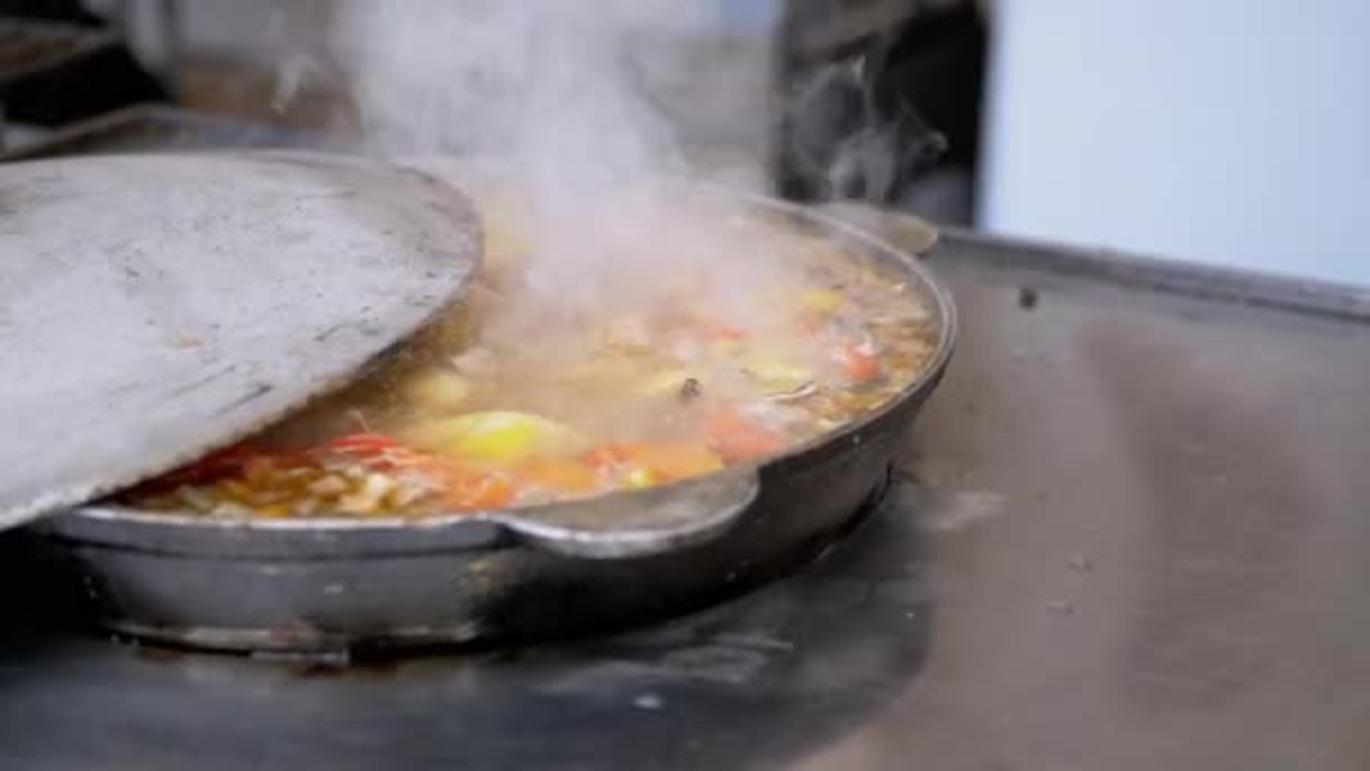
Prompt: Could you check if the yellow vegetable piece at (496, 436) is closer to the camera than 80 centimetres? Answer yes or no.
Response: No

Prompt: What's the depth to the large metal pan at (492, 544)? Say it as you would aloud.
Response: One hundred fifteen centimetres

Prompt: What's the distance from my viewpoint to the pan handle at (638, 517)? Say it as you would aloud.
Response: One hundred thirteen centimetres

Prompt: Along the viewing direction, how far away is the vegetable stew at (582, 386)? Say it as you would aloud.
Response: One hundred thirty-five centimetres

